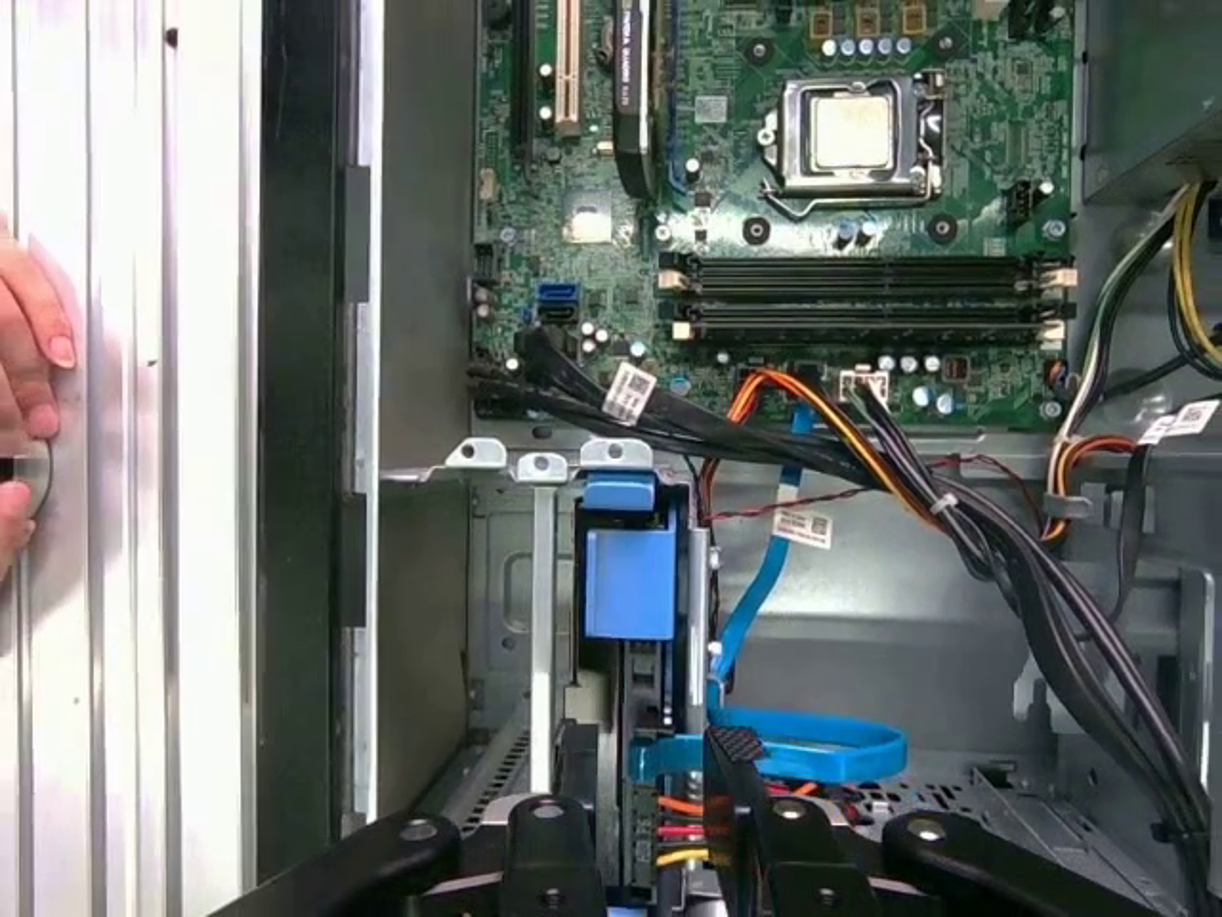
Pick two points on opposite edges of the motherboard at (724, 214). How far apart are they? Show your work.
Physical span ≈ 24.6 cm
Edge pixels: (476, 214), (1072, 214)
Span in the image = 1072 - 476 = 596 px
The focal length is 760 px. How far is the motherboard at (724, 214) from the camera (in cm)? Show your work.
Depth = focal length * physical span / span in the image = 760 * 24.6 / 596 = 31.4 cm
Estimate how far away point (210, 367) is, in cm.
36.6
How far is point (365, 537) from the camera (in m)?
0.179
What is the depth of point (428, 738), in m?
0.274
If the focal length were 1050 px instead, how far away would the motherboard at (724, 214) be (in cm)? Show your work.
Depth = focal length * physical span / span in the image = 1050 * 24.6 / 596 = 43.3 cm
